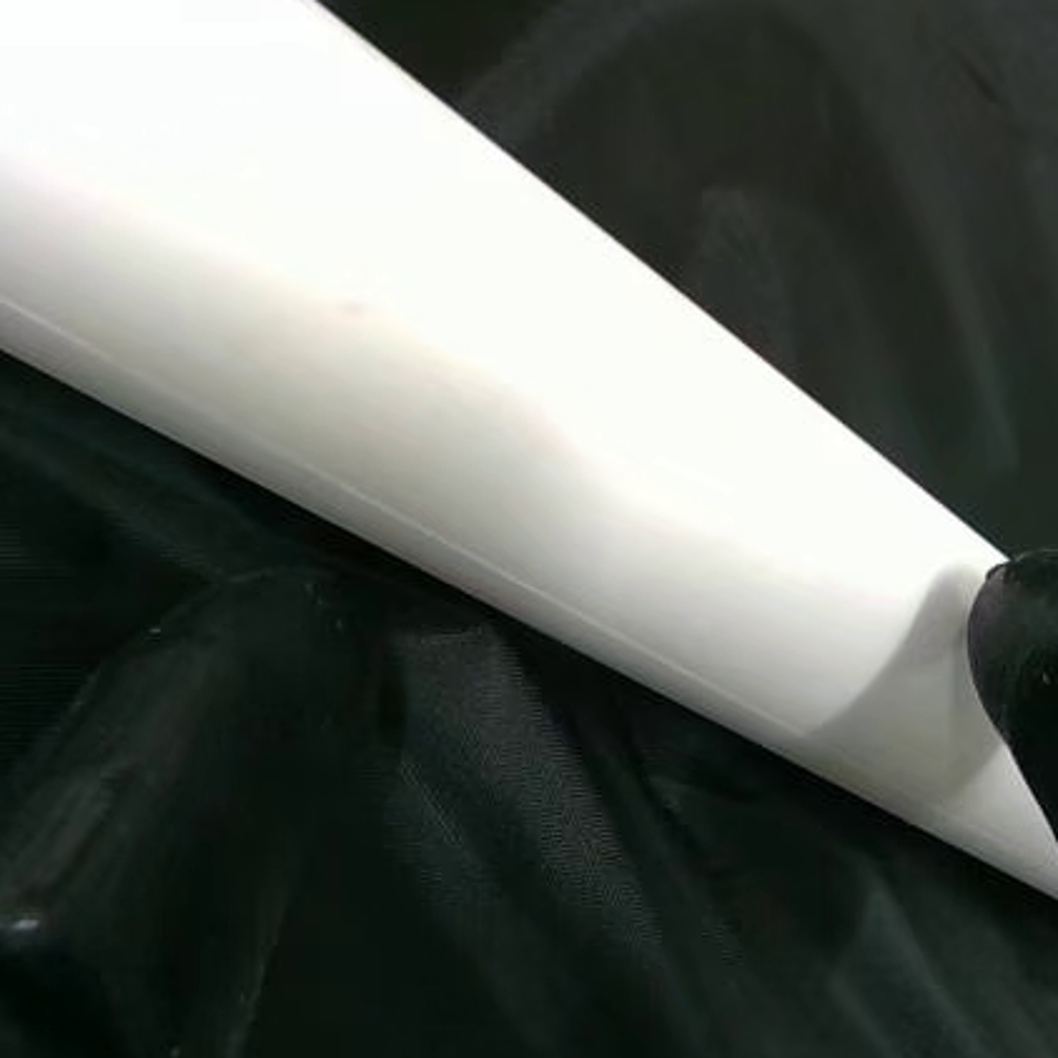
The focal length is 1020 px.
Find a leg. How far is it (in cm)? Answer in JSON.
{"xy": [407, 372], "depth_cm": 8.3}
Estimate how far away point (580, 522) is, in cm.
9.3
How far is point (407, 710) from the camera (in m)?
0.106
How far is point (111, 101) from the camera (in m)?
0.071
